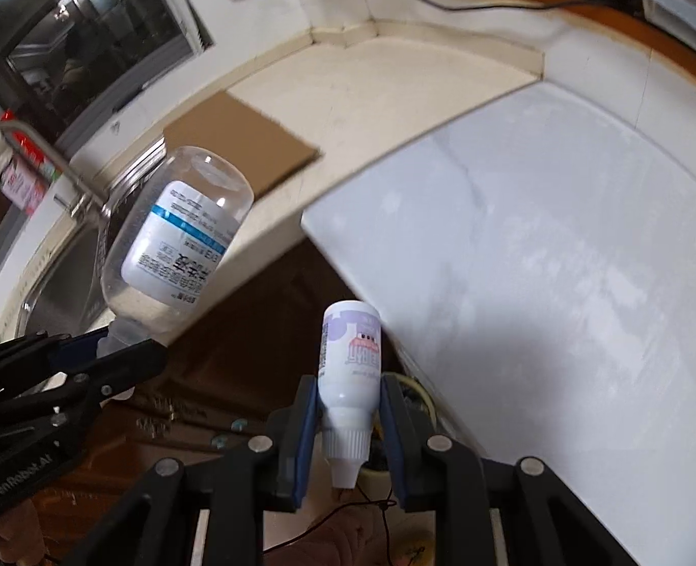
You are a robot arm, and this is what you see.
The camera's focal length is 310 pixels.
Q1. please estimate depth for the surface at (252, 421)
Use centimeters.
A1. 56.2 cm

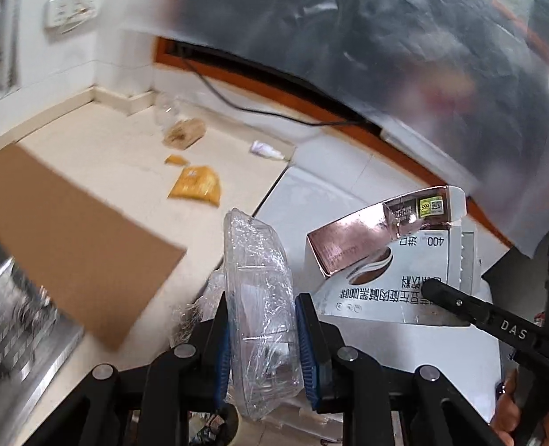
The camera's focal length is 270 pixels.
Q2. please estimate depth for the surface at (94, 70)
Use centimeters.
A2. 51.8 cm

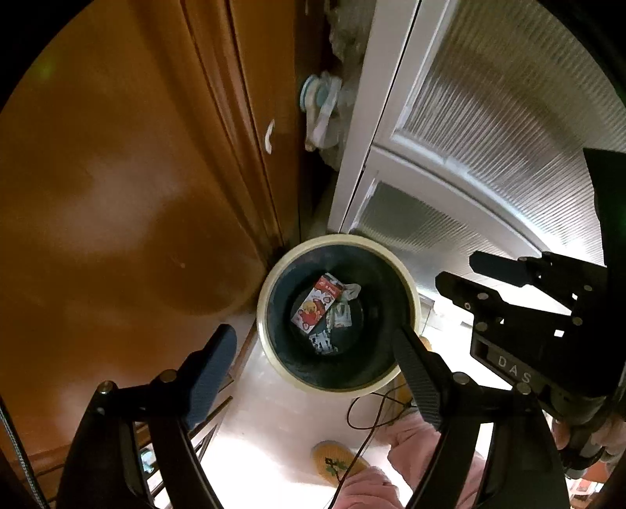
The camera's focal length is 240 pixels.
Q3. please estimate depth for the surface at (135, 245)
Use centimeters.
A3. 8.9 cm

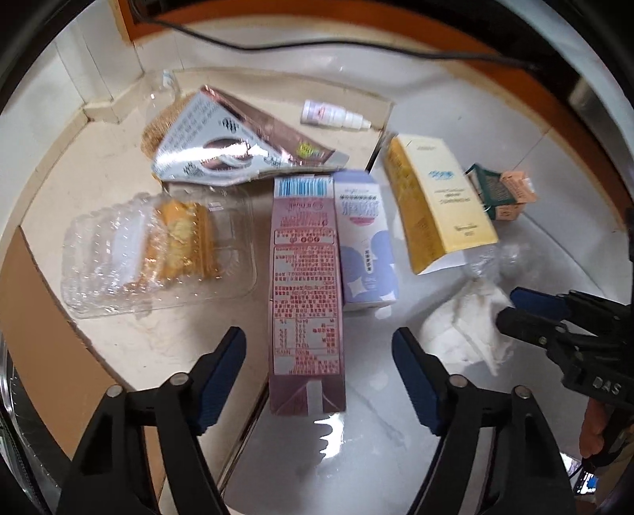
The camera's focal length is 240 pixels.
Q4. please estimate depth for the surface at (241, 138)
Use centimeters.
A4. 18.1 cm

